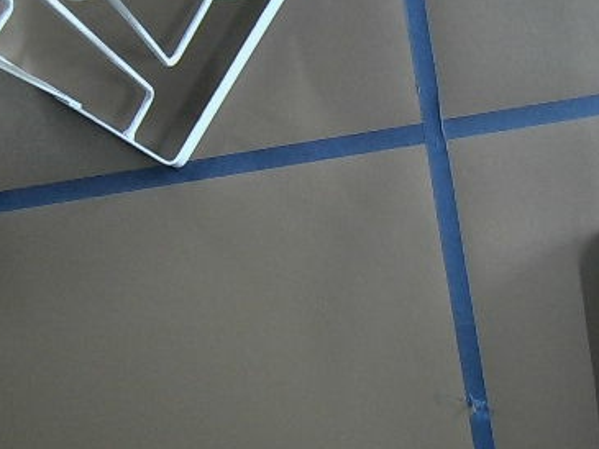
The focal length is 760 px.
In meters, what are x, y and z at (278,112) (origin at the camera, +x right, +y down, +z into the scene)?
(-0.010, -0.053, 0.370)

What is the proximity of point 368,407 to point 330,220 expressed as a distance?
0.092 metres

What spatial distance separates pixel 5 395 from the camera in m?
0.376

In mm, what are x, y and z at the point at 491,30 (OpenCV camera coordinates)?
(91, -92, 363)

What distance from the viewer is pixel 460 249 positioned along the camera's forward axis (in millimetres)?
360

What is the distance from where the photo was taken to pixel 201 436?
36.7 centimetres

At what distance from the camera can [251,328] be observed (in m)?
0.367

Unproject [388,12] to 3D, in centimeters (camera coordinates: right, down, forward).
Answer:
(4.2, -10.1, 36.7)

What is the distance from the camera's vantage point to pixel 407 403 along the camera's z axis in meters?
0.359

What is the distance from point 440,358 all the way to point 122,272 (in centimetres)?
15.8

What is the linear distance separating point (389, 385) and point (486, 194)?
0.338 ft

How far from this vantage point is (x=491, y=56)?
0.362 metres

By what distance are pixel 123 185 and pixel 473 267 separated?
17.1 cm

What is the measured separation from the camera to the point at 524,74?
1.183ft

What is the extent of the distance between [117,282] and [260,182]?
0.083 metres

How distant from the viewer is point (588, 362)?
352 mm

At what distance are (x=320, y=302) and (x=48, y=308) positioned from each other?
130mm

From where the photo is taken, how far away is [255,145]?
37.0 cm
